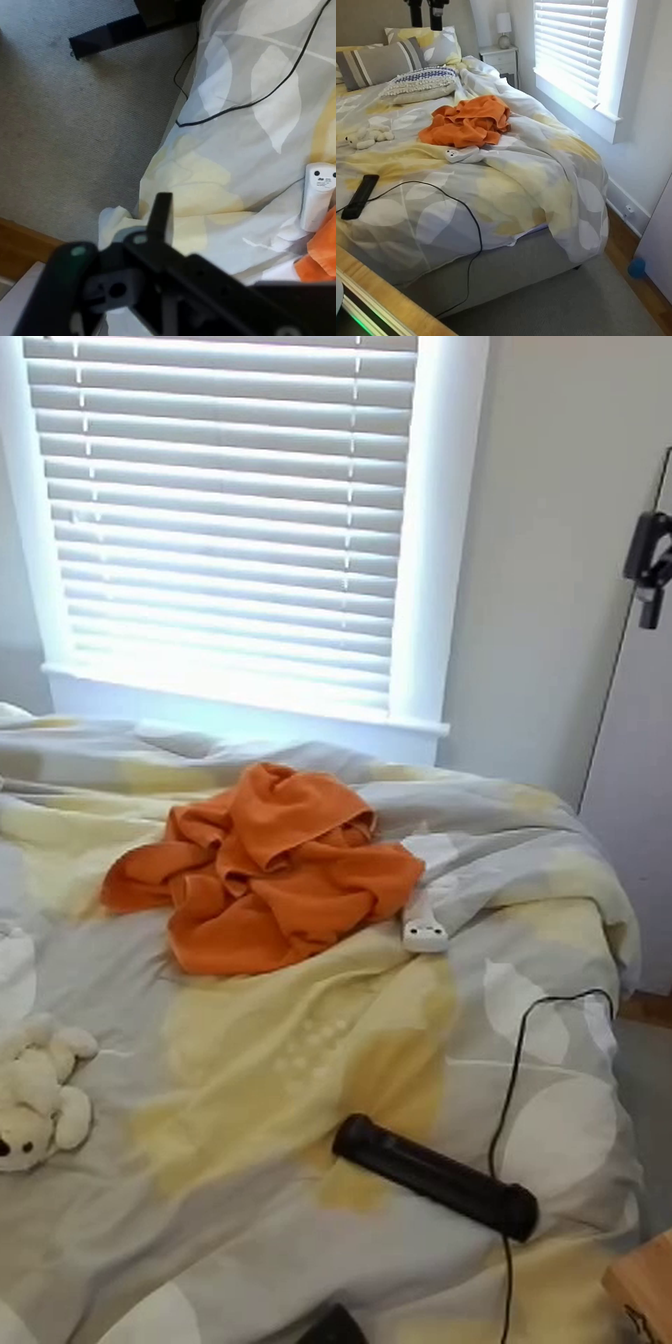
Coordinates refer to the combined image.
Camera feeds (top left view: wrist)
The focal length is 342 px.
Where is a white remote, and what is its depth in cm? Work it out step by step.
Position in the image: (318, 200)
Opposite edges: (304, 230), (326, 162)
Size in pixels = √((326 - 304)² + (230 - 162)²) = 71 px
Actual size ≈ 13.6 cm
Depth = focal length × actual size / size in pixels = 342 × 13.6 / 71 = 65.5 cm
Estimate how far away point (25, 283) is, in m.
1.298
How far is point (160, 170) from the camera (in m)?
0.683
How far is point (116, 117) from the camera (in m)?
1.310
